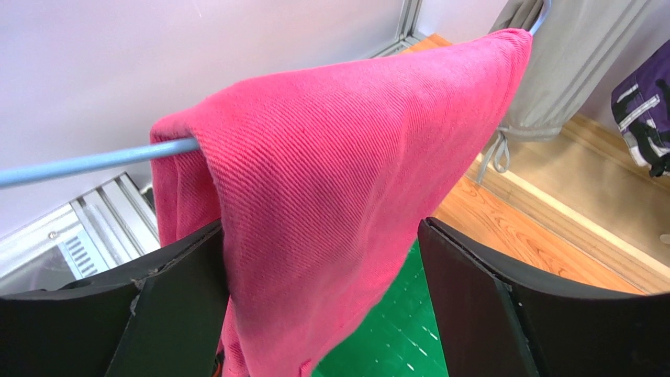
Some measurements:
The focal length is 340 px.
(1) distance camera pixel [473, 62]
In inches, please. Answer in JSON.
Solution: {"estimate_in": 7.3}
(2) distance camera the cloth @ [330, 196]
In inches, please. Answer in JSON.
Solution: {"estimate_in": 4.8}
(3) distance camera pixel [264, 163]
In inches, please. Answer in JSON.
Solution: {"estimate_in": 4.1}
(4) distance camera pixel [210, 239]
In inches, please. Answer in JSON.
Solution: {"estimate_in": 4.6}
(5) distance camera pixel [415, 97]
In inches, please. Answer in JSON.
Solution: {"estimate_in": 5.8}
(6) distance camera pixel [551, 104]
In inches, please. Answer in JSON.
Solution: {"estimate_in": 18.1}
